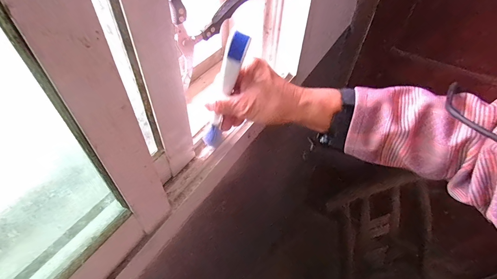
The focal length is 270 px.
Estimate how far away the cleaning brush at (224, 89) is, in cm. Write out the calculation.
Edge pixels: (241, 32), (208, 146)
Physical size across the view ≈ 13.5 cm
Size in pixels = √((241 − 208)² + (146 − 32)²) = 119 px
Distance = focal length × physical size ÷ size in pixels = 270 × 13.5 ÷ 119 = 30.6 cm
